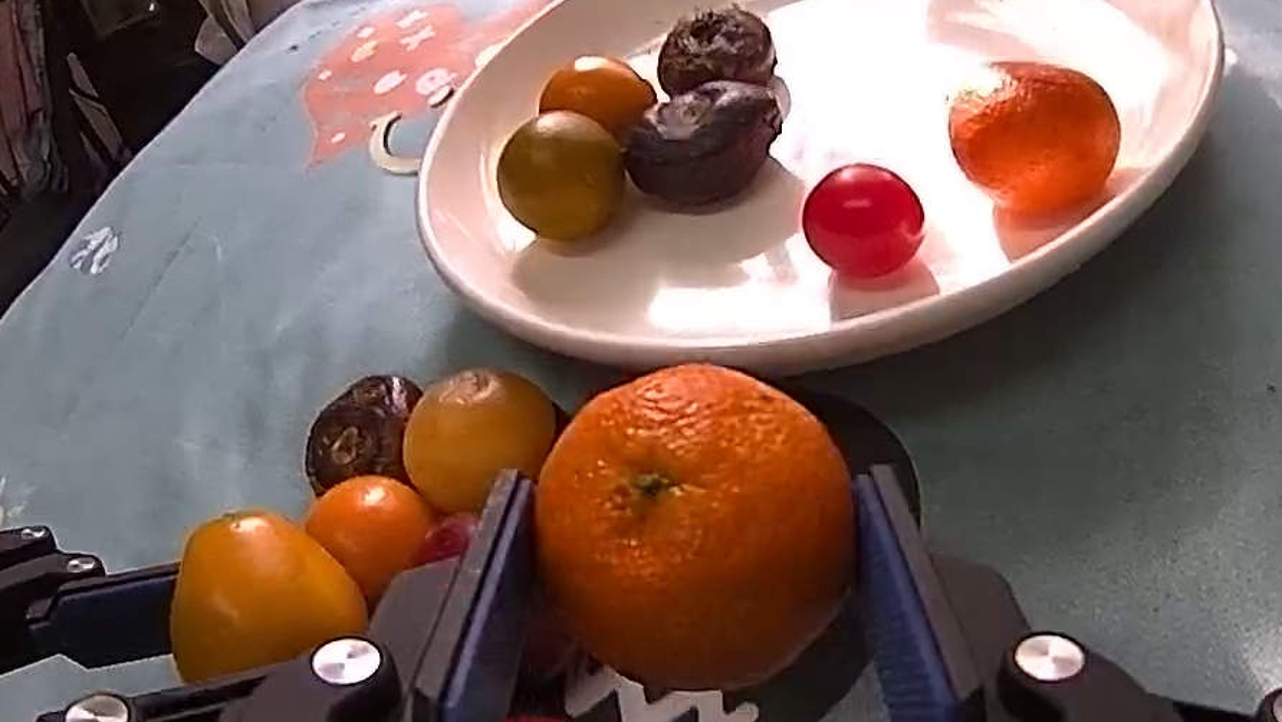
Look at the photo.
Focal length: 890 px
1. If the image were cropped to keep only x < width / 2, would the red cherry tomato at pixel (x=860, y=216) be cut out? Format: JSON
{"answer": "yes"}
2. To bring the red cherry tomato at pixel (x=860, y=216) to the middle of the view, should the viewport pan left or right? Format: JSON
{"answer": "right"}
